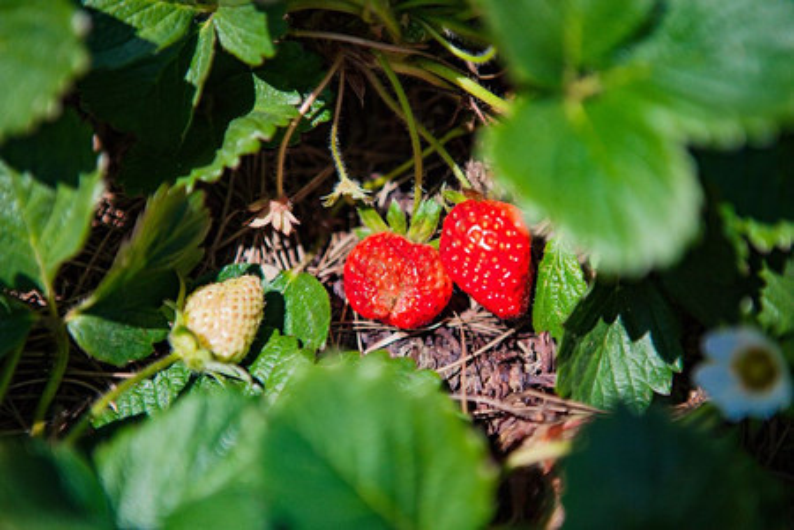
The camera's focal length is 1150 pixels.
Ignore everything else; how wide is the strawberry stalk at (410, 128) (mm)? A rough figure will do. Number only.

2

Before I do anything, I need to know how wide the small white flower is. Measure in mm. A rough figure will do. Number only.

22

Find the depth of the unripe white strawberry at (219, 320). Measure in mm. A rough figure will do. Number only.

268

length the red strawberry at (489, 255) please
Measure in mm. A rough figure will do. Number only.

31

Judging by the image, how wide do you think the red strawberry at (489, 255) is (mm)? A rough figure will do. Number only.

22

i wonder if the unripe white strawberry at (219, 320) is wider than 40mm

no

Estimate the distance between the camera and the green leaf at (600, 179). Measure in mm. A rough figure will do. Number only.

217

